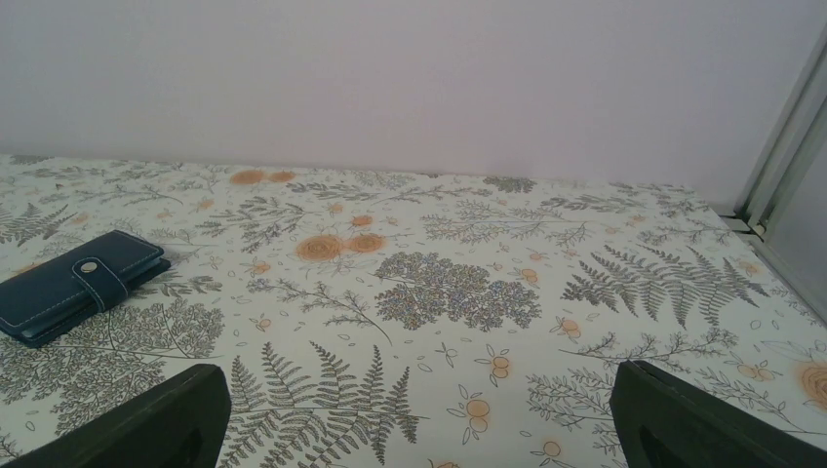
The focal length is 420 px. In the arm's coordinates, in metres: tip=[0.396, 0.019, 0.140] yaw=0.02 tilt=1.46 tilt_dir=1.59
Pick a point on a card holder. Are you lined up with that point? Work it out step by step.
Card holder: at (78, 285)
Spot straight below the gripper: below the picture
Gap right in the picture ≈ -0.246 m
Gap up in the picture ≈ 0.163 m
Picture right, in the arm's axes = (cos(yaw), sin(yaw)) = (cos(0.02), sin(0.02)) = (1.000, 0.020)
Picture up, in the arm's axes = (-sin(yaw), cos(yaw)) = (-0.020, 1.000)
Move = gap right × picture right + gap up × picture up = -0.246 × (1.000, 0.020) + 0.163 × (-0.020, 1.000) = (-0.249, 0.158) m
New position = tip + move = (0.396, 0.019) + (-0.249, 0.158) = (0.147, 0.177) m
Length of the move = √((-0.249)² + 0.158²) = 0.295 m
Lined up (within 0.02 m)? 0.295 ≥ 0.02, so no
